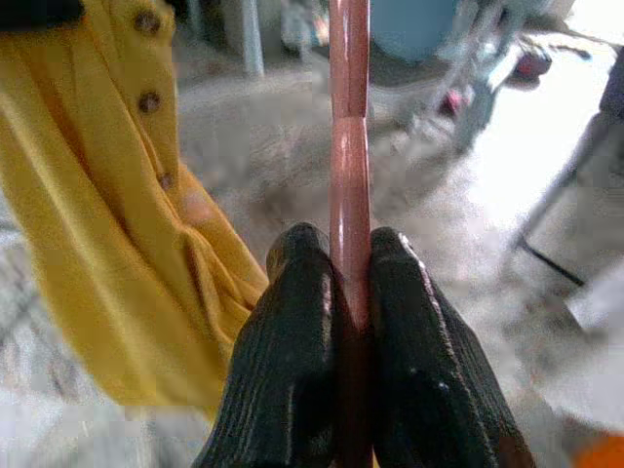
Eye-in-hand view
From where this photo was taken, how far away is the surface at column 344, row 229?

8 centimetres

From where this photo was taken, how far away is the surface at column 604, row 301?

59 centimetres

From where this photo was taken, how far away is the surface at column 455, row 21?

97 centimetres

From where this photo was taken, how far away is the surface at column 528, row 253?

111 centimetres

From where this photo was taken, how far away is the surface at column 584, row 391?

55 centimetres

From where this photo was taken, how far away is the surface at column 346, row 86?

10 centimetres

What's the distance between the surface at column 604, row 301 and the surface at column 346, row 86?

68 centimetres

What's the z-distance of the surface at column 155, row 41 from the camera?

19 centimetres

